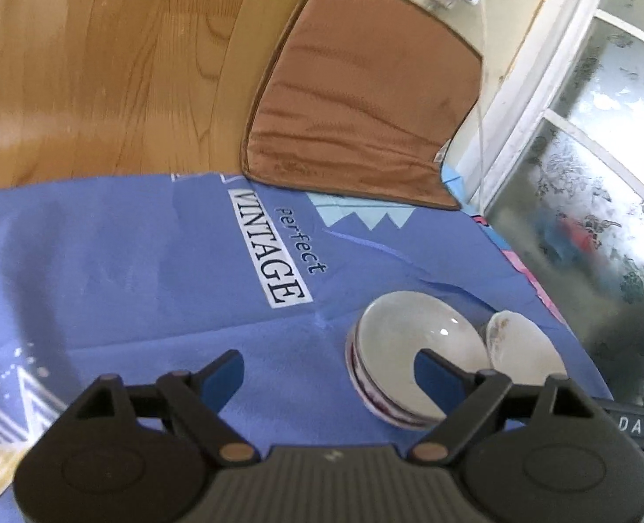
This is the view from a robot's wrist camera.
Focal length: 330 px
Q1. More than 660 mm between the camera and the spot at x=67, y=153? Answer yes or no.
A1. no

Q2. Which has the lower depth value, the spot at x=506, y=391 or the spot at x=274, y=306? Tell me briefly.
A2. It looks like the spot at x=506, y=391 is nearer.

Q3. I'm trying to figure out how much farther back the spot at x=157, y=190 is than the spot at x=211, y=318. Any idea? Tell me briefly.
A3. I'd say 91 mm.

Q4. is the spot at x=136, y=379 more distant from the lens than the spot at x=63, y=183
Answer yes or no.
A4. no

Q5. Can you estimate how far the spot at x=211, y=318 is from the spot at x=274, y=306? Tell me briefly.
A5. The distance is about 49 mm.

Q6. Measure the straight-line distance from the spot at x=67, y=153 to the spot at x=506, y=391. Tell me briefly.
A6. That's roughly 457 mm.

